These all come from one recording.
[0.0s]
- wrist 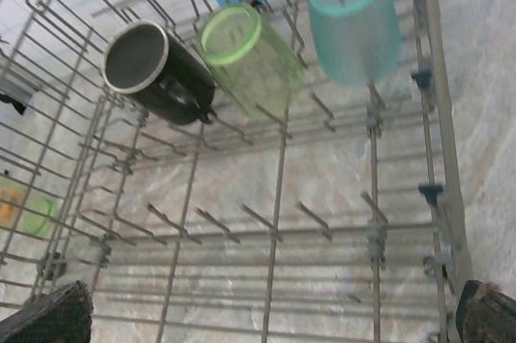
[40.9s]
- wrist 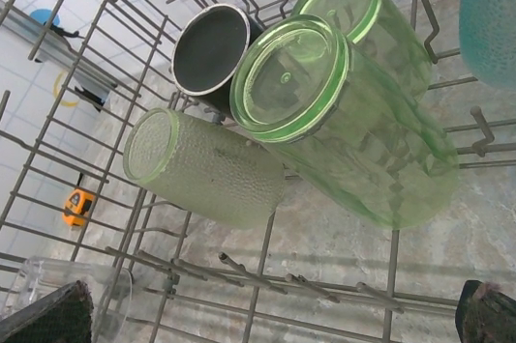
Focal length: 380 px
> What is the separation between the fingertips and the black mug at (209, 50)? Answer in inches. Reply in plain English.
Distance from the fingertips to the black mug at (209, 50): 9.7 in.
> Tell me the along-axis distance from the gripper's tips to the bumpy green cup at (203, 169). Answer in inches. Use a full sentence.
Measured along the approach axis, the fingertips are short of the bumpy green cup at (203, 169) by 6.6 in.
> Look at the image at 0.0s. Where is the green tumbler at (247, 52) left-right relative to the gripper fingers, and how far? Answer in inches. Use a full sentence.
Taken left-right from the claw, the green tumbler at (247, 52) is located 0.8 in to the left.
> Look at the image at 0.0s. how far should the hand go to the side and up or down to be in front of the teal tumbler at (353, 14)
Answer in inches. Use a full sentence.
For a straight-on approach to the teal tumbler at (353, 14), shift the end effector 2.3 in to the right and 2.0 in up.
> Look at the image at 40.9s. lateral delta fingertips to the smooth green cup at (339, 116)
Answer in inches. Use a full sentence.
For the fingers to line up with the smooth green cup at (339, 116), the hand should shift 1.1 in to the right.
